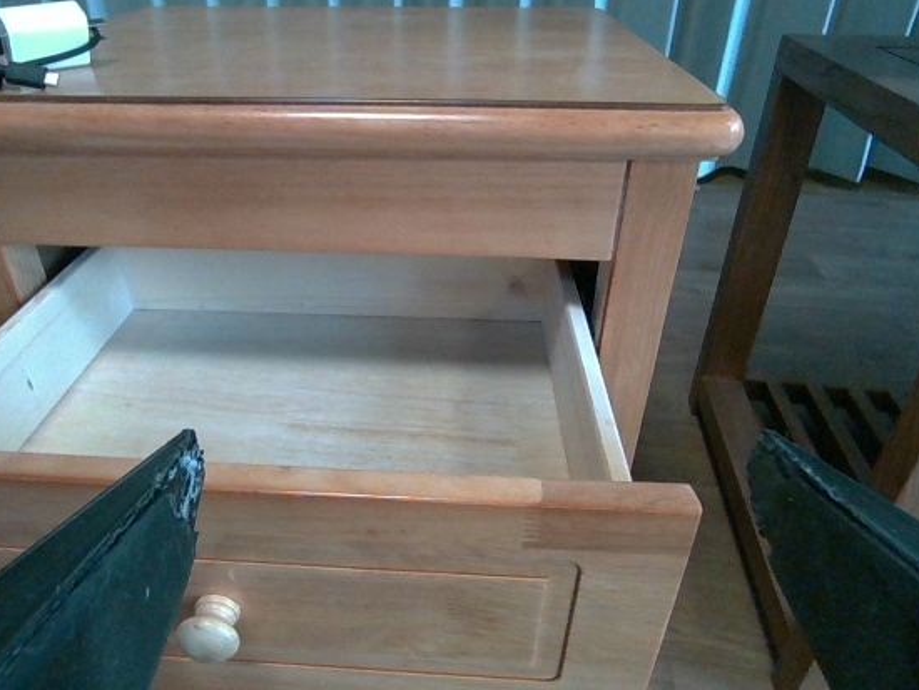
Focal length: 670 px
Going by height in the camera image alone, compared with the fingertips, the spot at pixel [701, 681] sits lower.
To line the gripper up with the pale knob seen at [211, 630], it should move 3.4 inches left and 6.9 inches down.
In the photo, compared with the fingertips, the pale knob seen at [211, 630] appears lower.
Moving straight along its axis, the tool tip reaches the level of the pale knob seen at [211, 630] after 3.3 inches.
